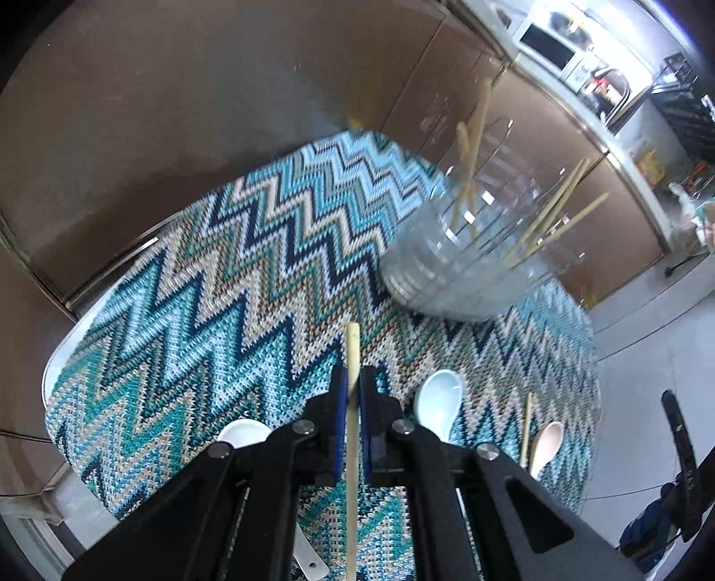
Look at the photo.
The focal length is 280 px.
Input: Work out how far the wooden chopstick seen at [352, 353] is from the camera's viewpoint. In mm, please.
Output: 127 mm
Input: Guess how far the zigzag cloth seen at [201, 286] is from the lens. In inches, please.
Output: 7.4 in
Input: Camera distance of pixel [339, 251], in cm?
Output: 25.1 cm
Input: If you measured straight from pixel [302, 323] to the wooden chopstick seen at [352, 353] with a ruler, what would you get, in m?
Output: 0.089 m
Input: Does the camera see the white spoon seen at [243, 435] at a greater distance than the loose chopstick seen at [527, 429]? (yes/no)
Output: No
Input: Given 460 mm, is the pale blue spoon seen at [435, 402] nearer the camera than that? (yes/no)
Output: Yes
